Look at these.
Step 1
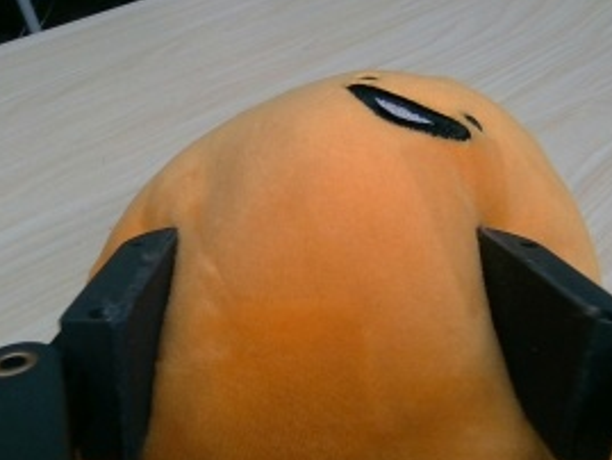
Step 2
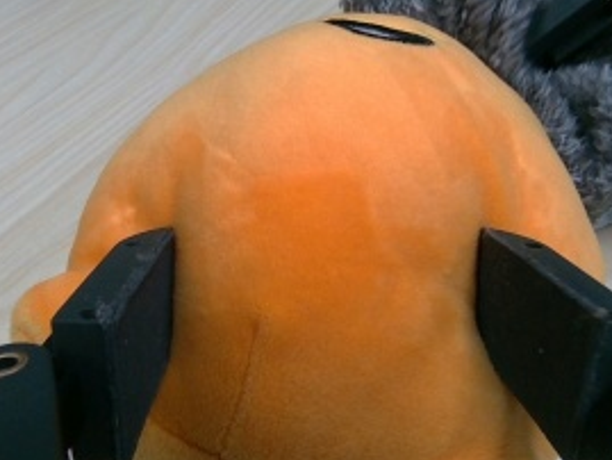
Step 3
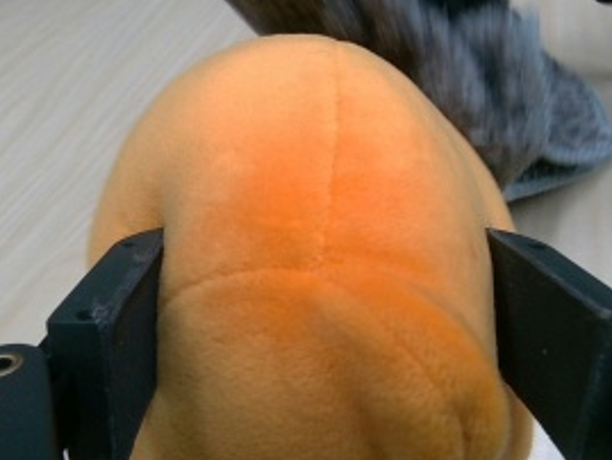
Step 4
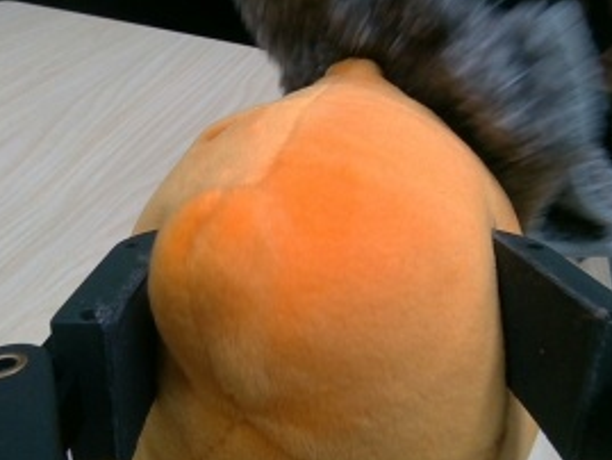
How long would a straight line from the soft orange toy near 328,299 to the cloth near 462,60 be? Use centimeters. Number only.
8.3
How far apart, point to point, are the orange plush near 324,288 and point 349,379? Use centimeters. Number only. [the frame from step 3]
1.3
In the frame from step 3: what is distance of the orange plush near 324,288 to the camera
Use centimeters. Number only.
7.3
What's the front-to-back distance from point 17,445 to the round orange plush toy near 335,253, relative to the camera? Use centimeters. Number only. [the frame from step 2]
3.7
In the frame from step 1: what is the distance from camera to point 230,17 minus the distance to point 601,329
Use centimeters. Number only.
32.5
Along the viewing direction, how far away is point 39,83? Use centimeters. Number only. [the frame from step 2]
27.5
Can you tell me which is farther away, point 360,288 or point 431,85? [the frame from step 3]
point 431,85
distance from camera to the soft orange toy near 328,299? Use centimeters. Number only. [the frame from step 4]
6.7
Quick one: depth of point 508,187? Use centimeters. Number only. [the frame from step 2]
9.7
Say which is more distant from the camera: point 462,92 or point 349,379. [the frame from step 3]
point 462,92
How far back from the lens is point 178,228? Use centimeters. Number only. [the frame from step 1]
9.4
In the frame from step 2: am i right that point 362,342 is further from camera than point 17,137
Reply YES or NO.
NO
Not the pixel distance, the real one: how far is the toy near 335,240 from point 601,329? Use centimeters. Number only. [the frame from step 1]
4.0
